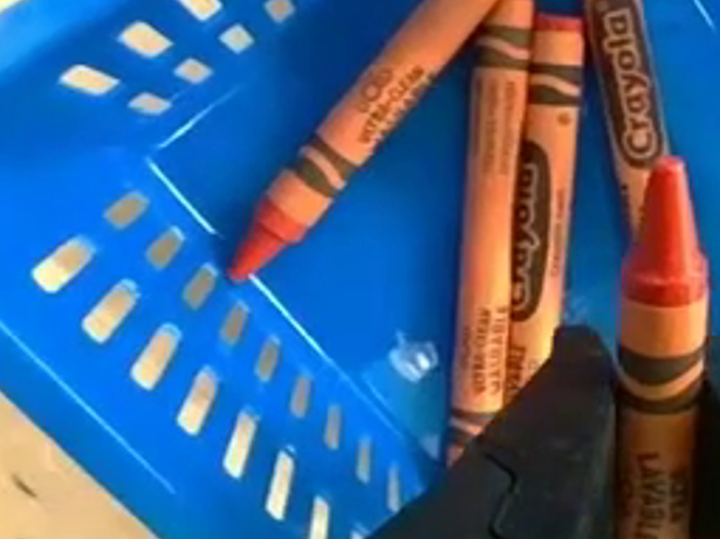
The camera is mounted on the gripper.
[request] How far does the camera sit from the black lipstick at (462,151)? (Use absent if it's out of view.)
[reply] absent
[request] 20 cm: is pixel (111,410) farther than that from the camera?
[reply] No.
